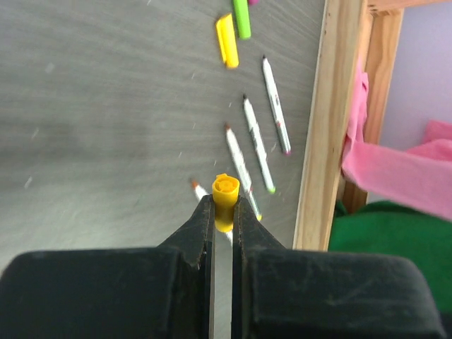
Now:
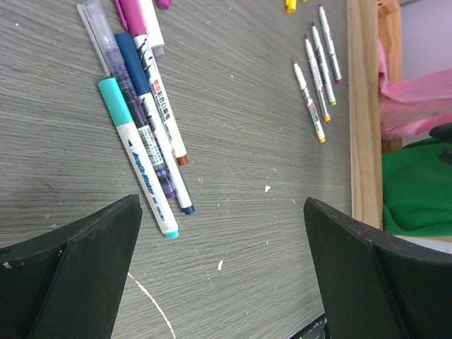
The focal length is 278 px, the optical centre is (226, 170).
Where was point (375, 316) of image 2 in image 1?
on the gripper
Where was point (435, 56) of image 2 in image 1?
[433, 79]
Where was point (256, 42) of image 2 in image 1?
[107, 201]
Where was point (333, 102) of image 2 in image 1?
[271, 190]
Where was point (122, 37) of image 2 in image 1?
out of view
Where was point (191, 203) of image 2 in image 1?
out of view
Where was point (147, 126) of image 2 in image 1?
out of view
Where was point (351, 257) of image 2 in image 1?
on the gripper
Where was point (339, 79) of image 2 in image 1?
[287, 151]
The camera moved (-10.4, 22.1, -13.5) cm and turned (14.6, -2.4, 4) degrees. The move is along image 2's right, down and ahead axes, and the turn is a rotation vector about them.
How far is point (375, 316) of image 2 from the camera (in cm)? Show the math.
In image 1: it moves with the camera, so can't triangulate
Estimated depth ≈ 7.9 cm
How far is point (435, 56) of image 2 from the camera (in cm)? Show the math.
In image 1: (433, 79)
Lens distortion: small
With the camera's turn undone = (433, 79) rotated by (-14.6, 2.4, -4) degrees = (435, 137)
Parallax in y = 137 − 56 = 81 px
Pixels from centre = 137 − 170 = -33 px
Depth = (focal length × move down − pixels from centre × move ahead) / parallax = (278 × 22.1 − (-33) × (-13.5)) / 81 = (6143.8 − 445.5) / 81 = 5698.3 / 81 = 70.3 cm
